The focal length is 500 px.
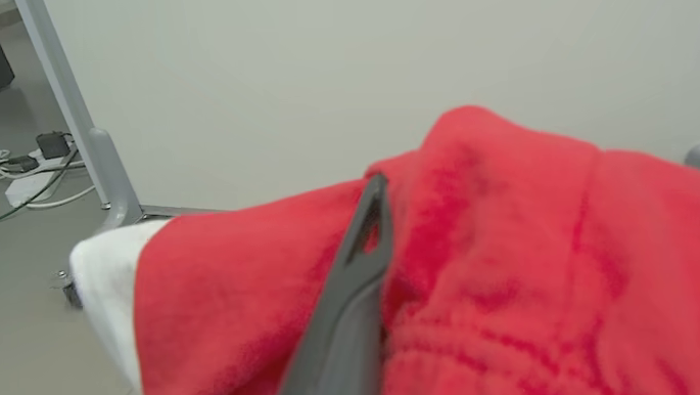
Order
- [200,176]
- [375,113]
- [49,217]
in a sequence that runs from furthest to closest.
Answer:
[49,217] > [200,176] > [375,113]

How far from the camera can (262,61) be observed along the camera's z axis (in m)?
0.73

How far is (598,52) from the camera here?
0.57 meters

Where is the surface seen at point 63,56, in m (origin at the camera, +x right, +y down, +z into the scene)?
(-0.460, -0.227, 0.832)

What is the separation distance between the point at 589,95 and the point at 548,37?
3.80 inches

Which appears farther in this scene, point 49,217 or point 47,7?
point 49,217

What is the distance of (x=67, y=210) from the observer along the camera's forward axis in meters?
1.16

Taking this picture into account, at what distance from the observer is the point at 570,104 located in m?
0.62

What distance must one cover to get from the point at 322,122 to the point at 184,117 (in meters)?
0.24

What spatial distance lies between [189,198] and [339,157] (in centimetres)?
32.0

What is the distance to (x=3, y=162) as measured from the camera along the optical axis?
134.3 centimetres

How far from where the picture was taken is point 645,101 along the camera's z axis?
590mm

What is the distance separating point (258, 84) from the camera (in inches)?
29.52

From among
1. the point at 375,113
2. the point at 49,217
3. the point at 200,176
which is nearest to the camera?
the point at 375,113

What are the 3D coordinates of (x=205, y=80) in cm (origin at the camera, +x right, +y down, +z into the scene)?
(-21.8, -17.9, 77.4)

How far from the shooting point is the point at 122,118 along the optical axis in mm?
873

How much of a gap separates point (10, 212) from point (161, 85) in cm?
62.9

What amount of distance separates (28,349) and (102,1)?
54.4cm

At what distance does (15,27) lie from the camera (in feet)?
8.35

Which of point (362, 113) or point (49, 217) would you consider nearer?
point (362, 113)

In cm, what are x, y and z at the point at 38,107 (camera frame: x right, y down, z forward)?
(-105.5, -30.6, 177.3)

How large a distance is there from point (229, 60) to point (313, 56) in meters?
0.13
